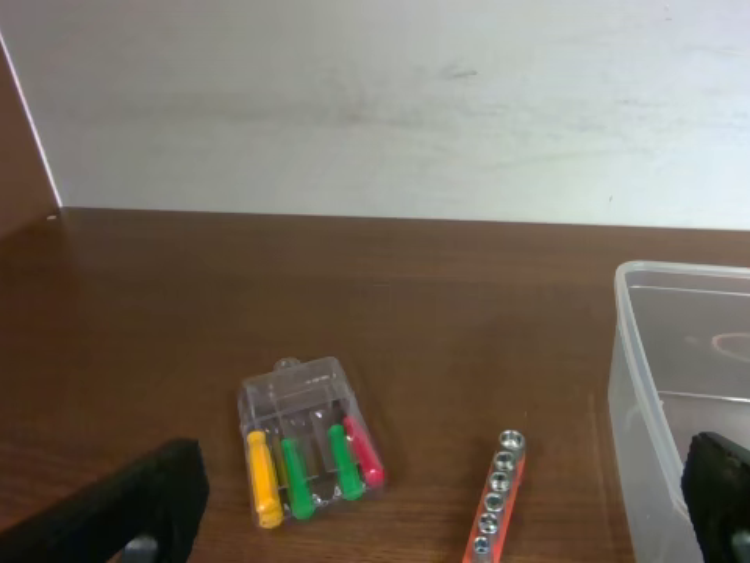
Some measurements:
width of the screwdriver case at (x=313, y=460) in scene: 2.9 in
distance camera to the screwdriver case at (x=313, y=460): 11.9 in
